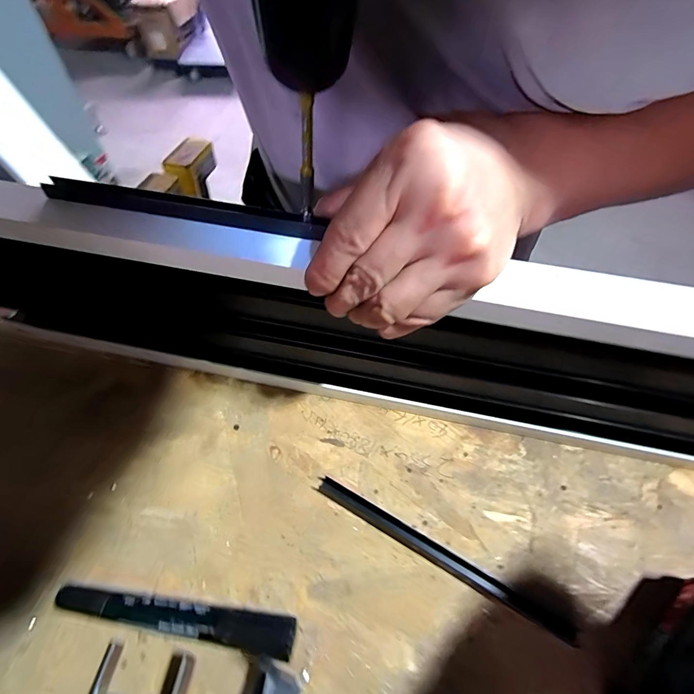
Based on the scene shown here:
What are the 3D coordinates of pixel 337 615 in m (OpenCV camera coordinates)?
(-0.006, 0.164, 0.230)

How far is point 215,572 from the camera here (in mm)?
242

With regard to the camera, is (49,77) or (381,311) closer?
(381,311)

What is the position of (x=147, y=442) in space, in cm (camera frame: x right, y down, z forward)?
(-15.2, 7.3, 28.8)

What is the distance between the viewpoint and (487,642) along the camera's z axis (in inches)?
8.95

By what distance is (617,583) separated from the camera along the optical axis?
0.803 ft

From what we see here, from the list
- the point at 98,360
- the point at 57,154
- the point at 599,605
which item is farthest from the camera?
the point at 57,154

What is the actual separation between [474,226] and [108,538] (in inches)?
11.49

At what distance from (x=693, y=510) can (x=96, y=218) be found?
445mm

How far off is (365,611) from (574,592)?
0.14m

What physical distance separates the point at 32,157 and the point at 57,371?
1.22 m

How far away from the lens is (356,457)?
28.8 cm

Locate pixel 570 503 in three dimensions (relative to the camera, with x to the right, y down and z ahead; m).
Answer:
(0.161, 0.112, 0.272)

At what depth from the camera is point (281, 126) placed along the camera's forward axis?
255 mm

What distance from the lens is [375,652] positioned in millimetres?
221

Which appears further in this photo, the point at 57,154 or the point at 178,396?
the point at 57,154

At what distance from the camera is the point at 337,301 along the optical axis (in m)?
0.20

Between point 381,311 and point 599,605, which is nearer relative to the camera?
point 381,311

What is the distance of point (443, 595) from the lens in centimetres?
23.6

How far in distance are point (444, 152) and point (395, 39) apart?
0.251 feet

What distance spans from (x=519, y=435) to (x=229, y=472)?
226 millimetres

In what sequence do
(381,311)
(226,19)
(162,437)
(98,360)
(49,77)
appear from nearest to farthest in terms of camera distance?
1. (381,311)
2. (226,19)
3. (162,437)
4. (98,360)
5. (49,77)

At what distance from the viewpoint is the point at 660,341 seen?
19.8cm
